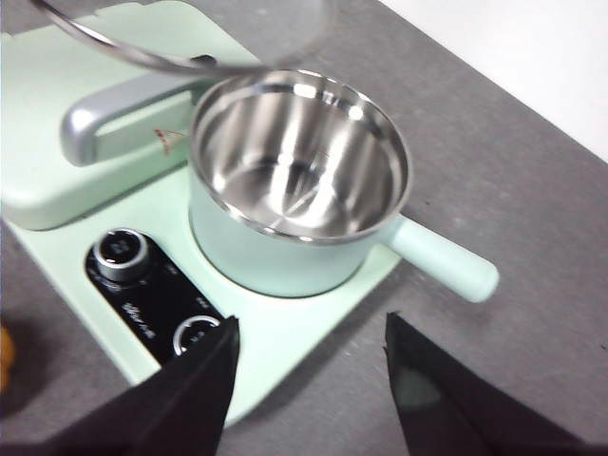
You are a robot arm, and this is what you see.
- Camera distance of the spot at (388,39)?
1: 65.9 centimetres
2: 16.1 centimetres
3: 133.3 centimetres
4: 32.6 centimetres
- 1
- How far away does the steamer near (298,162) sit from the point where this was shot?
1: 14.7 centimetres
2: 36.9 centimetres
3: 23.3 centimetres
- 2
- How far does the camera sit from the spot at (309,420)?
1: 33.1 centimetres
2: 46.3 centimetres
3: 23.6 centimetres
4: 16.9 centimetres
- 1
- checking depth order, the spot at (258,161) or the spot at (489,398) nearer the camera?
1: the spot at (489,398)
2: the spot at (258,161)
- 1
